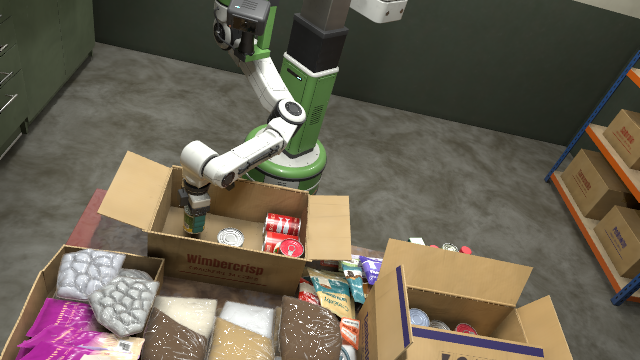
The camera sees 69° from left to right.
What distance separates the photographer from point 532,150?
3769 millimetres

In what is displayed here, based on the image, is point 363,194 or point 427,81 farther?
point 427,81

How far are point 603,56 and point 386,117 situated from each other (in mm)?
1638

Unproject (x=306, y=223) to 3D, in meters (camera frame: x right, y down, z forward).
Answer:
(-0.038, 0.121, 1.305)

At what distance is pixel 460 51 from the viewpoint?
3.42 meters

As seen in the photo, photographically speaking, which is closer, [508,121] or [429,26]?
[429,26]

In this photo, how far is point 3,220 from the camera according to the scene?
209.1 centimetres

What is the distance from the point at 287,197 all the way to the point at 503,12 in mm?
2589

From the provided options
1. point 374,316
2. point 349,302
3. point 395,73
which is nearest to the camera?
point 374,316

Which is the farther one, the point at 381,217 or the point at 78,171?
the point at 381,217

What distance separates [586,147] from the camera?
3.72m

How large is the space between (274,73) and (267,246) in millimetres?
534

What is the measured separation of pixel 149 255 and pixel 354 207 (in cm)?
166.4

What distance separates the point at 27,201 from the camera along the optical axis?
219.9cm

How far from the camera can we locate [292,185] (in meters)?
2.08

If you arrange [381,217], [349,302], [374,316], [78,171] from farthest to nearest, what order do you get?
[381,217]
[78,171]
[349,302]
[374,316]

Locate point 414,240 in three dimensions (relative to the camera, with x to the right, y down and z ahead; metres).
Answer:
(0.289, 0.185, 1.430)

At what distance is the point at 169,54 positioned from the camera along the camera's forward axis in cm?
345.3

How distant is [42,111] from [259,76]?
74.99 inches

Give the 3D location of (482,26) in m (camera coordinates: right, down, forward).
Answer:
(1.146, -1.083, 3.298)

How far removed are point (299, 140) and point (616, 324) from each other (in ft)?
6.61

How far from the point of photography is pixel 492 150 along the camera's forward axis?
3.61 metres

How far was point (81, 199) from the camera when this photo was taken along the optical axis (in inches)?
89.99
